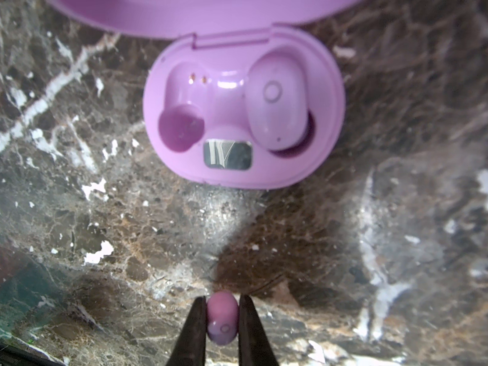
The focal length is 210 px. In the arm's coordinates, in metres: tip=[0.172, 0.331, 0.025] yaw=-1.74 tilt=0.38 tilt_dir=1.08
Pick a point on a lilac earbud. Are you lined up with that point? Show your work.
Lilac earbud: at (222, 318)
Going straight down, the gripper lands at: (217, 307)
Error right in the picture ≈ 0.004 m
Error up in the picture ≈ 0.004 m
Picture right, in the arm's axes = (cos(yaw), sin(yaw)) = (cos(-1.74), sin(-1.74)) = (-0.168, -0.986)
Picture up, in the arm's axes = (-sin(yaw), cos(yaw)) = (0.986, -0.168)
Move = error right × picture right + error up × picture up = 0.004 × (-0.168, -0.986) + 0.004 × (0.986, -0.168) = (0.003, -0.005) m
New position = tip + move = (0.172, 0.331) + (0.003, -0.005) = (0.175, 0.326) m
Length of the move = √(0.003² + (-0.005)²) = 0.006 m
Lined up (within 0.02 m)? 0.006 < 0.02, so yes
